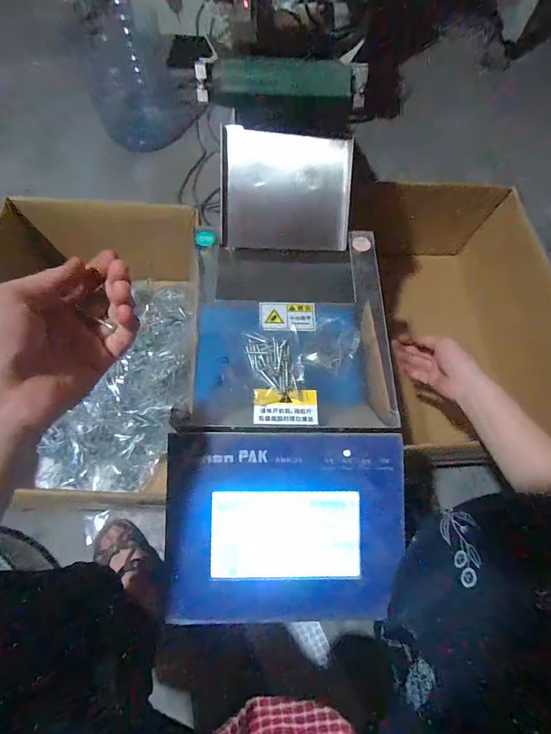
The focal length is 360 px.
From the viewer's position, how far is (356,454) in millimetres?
385

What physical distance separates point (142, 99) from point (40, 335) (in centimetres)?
118.4

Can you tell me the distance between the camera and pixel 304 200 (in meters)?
0.486

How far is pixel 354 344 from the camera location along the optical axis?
1.714 feet

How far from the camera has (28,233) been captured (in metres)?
0.711

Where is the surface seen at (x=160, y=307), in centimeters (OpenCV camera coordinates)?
(-24.2, -12.4, 75.3)

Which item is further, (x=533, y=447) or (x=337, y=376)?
(x=337, y=376)

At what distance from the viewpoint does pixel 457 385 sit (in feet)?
1.573

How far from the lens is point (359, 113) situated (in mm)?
441

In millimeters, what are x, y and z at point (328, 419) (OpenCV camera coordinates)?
(74, 74, 508)

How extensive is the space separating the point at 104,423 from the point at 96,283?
0.439 m

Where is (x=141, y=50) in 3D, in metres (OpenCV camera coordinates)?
(-0.379, -0.892, 1.010)

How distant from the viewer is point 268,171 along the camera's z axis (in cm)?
47.7

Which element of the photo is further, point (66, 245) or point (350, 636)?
point (66, 245)

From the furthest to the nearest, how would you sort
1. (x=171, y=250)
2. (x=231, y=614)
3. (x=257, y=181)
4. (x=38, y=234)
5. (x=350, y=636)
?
(x=171, y=250) → (x=38, y=234) → (x=350, y=636) → (x=257, y=181) → (x=231, y=614)

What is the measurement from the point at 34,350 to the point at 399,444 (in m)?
0.337

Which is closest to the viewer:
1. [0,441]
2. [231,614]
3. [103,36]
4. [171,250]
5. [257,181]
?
[0,441]

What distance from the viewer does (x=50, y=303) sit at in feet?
0.802

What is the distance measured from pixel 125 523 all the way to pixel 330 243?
1.966 ft

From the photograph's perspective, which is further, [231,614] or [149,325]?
[149,325]

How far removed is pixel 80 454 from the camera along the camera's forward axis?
65.0 cm

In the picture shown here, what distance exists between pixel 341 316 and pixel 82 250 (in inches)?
24.37

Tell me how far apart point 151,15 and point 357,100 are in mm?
945
